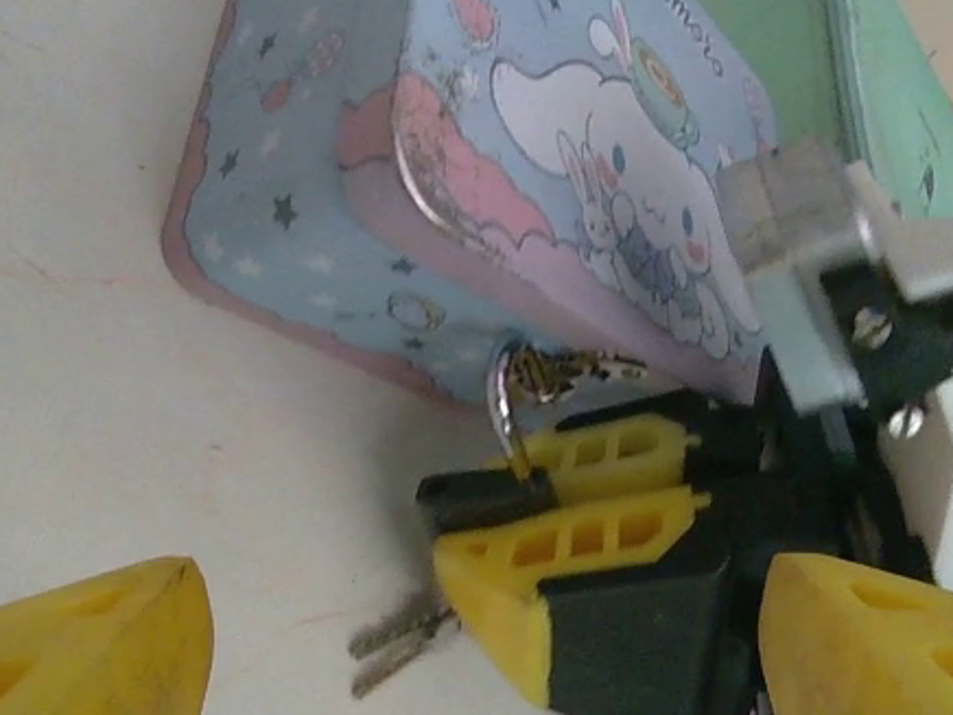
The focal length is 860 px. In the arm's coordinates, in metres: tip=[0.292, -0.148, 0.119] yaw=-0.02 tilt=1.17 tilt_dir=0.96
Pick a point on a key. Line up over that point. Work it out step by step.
Key: pixel (390, 643)
Spot straight below the gripper: (32, 615)
Error right in the image ≈ 0.091 m
Error up in the image ≈ -0.005 m
Image right, in the arm's axes = (cos(yaw), sin(yaw)) = (cos(-0.02), sin(-0.02)) = (1.000, -0.020)
Image up, in the arm's axes = (-sin(yaw), cos(yaw)) = (0.020, 1.000)
Move = error right * image right + error up * image up = 0.091 * (1.000, -0.020) + (-0.005) * (0.020, 1.000) = (0.091, -0.007) m
Target = tip + move = (0.292, -0.148) + (0.091, -0.007) = (0.383, -0.155) m
Length of the move = sqrt(0.091^2 + (-0.007)^2) = 0.091 m
Lined up before moving (within 0.02 m)? 0.091 >= 0.02, so no
